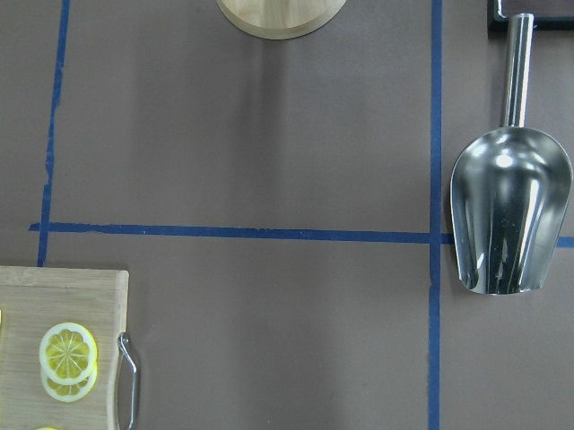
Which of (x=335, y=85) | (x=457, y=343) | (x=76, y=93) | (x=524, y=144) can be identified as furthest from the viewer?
(x=76, y=93)

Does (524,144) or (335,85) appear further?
(335,85)

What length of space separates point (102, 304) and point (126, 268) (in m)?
0.04

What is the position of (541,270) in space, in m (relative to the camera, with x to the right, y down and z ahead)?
(0.217, 0.049, 0.355)

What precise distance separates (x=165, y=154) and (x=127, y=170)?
0.04 meters

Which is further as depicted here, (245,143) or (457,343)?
(245,143)

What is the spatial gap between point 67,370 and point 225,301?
16.4cm

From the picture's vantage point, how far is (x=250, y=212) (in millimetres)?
417

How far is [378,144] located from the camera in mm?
407

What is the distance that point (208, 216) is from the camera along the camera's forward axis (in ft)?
1.38

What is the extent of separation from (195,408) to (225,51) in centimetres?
36.4

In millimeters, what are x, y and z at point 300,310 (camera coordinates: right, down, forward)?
(12, 94, 402)

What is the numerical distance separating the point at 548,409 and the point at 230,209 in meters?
0.34

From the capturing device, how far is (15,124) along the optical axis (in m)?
0.46

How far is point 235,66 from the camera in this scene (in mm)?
433

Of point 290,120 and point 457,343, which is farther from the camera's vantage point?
point 290,120

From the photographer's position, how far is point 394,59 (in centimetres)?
41.3

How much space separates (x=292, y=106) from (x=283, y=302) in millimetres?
197

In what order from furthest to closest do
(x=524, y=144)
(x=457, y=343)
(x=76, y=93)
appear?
(x=76, y=93), (x=457, y=343), (x=524, y=144)

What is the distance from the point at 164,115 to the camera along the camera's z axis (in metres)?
0.44

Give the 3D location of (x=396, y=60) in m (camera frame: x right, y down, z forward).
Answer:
(0.108, -0.153, 0.412)

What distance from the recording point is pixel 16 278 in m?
0.42

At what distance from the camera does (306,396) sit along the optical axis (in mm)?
394
